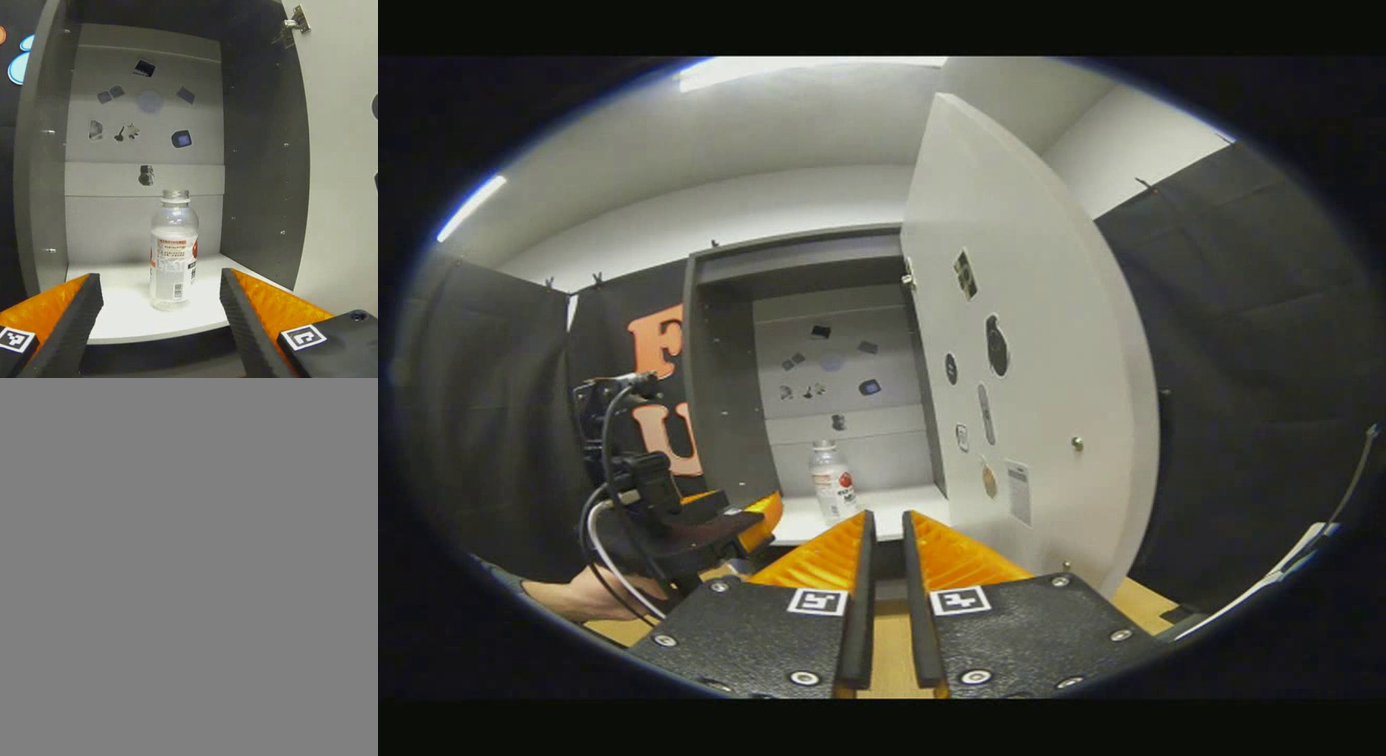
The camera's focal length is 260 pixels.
(1) How far from the cabinet door at (364,206) is the surface at (155,251)? I need it in cm.
Solution: 27.0
(2) distance from camera to the cabinet door at (364,206)? I need it in cm.
Solution: 24.1
(3) What's the range from the camera to the surface at (348,67)? I need it in cm.
Solution: 23.5
(4) From where this photo was taken, how far away is the surface at (278,212)? I need it in cm.
Solution: 40.3
